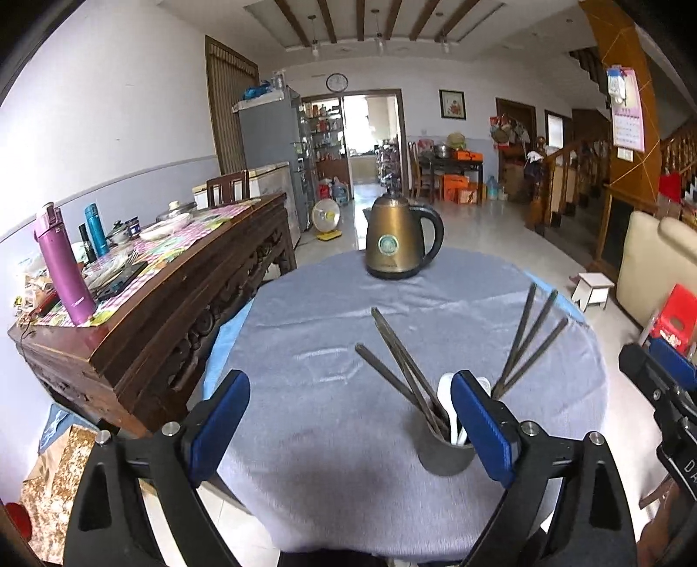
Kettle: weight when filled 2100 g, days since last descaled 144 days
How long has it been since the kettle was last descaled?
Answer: 144 days
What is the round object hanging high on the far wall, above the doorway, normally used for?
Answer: Telling the time
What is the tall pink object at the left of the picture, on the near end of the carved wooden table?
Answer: It is a pink flask.
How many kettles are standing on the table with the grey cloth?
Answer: One
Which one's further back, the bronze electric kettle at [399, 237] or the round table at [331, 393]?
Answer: The bronze electric kettle
